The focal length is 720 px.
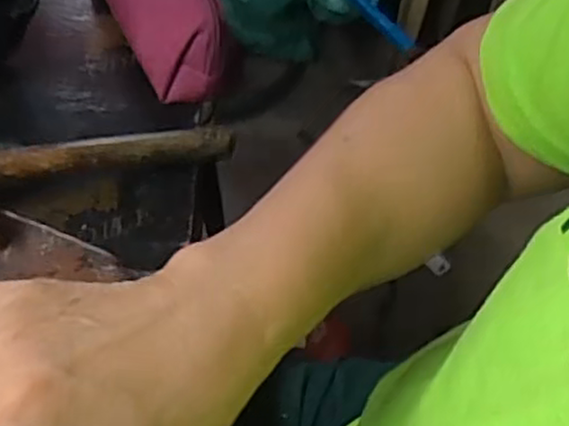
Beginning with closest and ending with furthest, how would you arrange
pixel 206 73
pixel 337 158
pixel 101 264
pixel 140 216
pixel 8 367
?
1. pixel 8 367
2. pixel 337 158
3. pixel 101 264
4. pixel 140 216
5. pixel 206 73

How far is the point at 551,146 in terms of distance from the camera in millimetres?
312

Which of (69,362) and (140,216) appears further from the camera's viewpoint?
(140,216)

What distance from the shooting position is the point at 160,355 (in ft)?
0.740

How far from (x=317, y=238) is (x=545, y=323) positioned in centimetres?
9.1

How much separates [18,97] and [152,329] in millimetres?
334

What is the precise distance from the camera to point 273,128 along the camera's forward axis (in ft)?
5.210

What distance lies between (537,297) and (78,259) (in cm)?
24.6

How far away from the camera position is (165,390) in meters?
0.221

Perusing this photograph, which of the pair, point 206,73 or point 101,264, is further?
point 206,73

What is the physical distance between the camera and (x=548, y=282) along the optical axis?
0.235 metres

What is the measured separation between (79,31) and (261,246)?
1.171 feet

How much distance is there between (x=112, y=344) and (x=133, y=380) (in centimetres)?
1.4

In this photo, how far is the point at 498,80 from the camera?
0.320 m

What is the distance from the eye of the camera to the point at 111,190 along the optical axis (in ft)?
1.455

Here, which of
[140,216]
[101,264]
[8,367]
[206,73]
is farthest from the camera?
[206,73]

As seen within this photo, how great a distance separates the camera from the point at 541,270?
0.795ft

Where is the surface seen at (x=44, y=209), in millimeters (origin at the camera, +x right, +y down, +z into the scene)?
(-145, -1, 431)

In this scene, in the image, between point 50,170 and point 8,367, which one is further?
point 50,170

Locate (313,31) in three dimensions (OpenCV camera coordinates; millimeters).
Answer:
(59, -384, 1581)

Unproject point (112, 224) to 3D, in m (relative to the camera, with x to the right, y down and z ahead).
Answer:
(-0.103, 0.007, 0.429)

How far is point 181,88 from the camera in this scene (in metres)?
0.499

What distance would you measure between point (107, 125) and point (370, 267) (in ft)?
0.830
